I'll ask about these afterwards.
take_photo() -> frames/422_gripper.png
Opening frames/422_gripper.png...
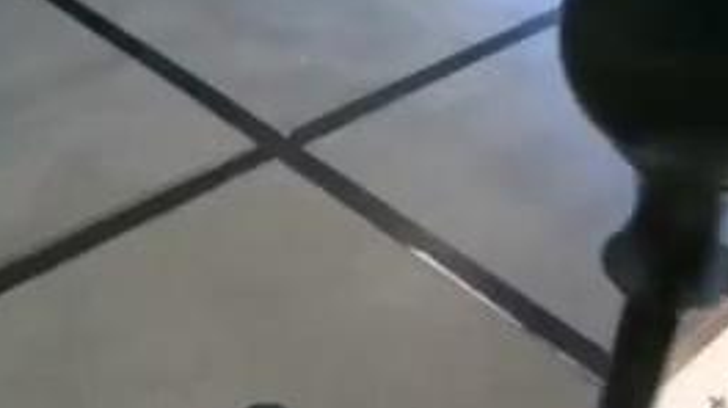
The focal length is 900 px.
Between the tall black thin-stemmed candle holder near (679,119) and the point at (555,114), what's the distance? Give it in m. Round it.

2.4

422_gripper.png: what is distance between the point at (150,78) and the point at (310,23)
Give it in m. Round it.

0.5

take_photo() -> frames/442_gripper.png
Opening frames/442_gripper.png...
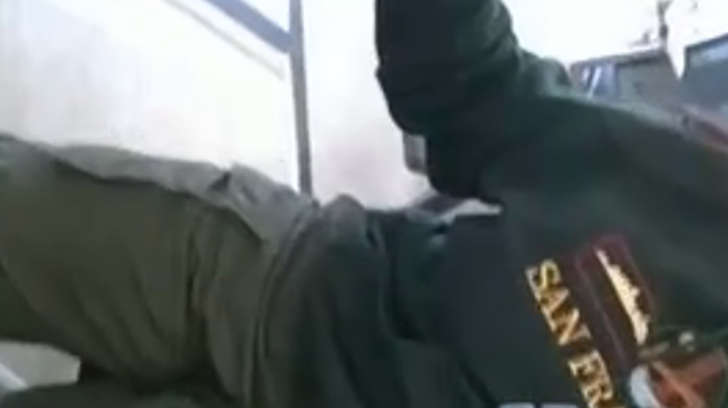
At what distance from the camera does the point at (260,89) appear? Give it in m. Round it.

1.9

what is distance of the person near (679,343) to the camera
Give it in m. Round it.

0.6

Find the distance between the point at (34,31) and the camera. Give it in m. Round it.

1.4

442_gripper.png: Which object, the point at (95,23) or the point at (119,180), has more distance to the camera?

point at (95,23)

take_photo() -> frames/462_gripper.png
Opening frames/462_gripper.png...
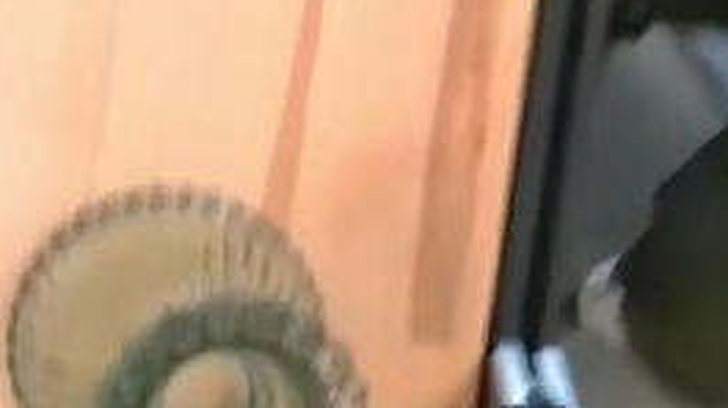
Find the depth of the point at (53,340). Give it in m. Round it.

0.2

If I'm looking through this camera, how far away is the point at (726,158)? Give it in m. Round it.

0.7

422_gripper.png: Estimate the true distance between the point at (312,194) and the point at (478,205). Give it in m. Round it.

0.4

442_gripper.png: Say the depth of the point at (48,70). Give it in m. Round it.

1.4

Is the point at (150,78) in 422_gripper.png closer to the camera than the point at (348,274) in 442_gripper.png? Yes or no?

No

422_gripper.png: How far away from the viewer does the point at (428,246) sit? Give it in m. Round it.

2.0

